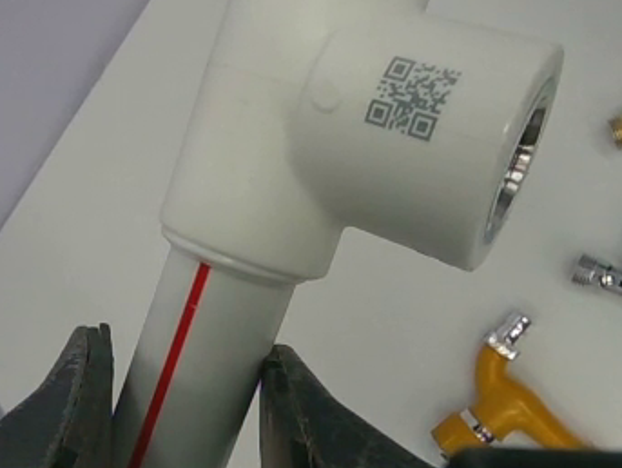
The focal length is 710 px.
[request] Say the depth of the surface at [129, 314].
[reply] Approximately 62.8 centimetres.
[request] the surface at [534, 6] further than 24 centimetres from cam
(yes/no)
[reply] Yes.
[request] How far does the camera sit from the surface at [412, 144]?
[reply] Approximately 10.6 centimetres.
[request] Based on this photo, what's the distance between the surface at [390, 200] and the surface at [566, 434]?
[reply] Approximately 39.2 centimetres.
